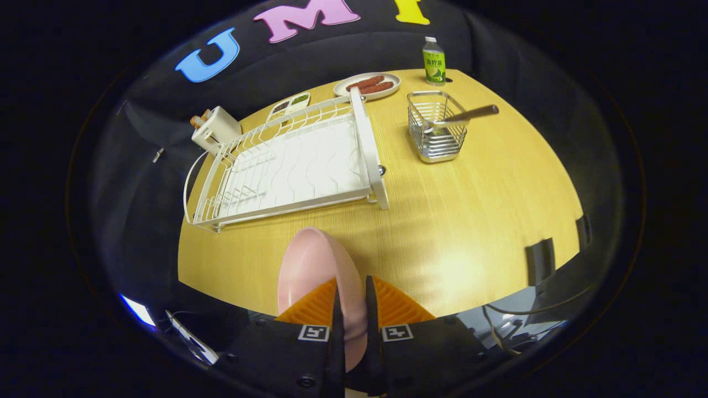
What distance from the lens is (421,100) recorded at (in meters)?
0.365

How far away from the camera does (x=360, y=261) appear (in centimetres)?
24.4

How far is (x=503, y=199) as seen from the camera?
0.217 metres

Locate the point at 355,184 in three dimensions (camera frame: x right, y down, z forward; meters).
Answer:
(-0.004, -0.041, 0.294)

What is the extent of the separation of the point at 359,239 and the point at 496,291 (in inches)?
8.86

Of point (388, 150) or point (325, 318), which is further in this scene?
point (388, 150)

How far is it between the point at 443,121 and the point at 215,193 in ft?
1.885

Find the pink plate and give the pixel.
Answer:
(310,266)

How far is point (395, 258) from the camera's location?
23.3cm

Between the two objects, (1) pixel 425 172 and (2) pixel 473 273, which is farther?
(1) pixel 425 172

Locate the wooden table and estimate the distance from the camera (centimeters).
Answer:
[470,220], 22.3 centimeters

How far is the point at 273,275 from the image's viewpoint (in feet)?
0.880

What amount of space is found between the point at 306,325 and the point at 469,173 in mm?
304

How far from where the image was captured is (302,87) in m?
0.574

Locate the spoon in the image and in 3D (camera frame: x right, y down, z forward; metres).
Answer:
[470, 114], at (0.139, -0.131, 0.165)

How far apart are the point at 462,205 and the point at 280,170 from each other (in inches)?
13.92

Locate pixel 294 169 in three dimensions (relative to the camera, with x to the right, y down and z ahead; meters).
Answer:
(-0.130, -0.085, 0.347)

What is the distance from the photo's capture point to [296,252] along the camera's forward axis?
0.762 feet

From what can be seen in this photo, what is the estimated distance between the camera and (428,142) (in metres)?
0.239

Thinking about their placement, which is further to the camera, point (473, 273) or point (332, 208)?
point (332, 208)
